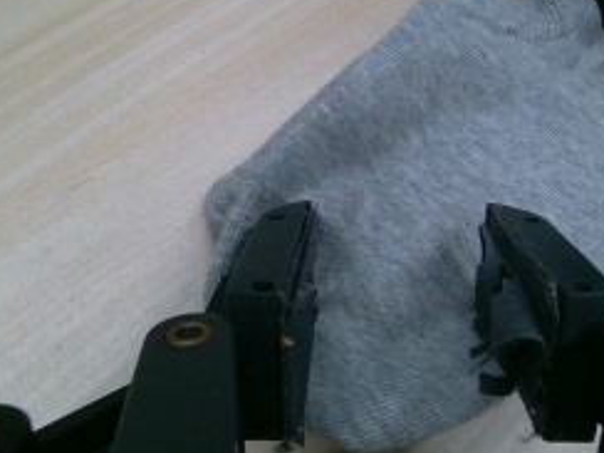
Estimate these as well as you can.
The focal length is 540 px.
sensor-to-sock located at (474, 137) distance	5 inches.
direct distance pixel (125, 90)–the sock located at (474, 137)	3 inches.
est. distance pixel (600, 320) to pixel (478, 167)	2 inches.
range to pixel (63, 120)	5 inches.
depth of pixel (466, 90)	5 inches.
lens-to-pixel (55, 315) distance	4 inches.
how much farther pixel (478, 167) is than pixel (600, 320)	2 inches.
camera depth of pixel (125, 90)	6 inches.
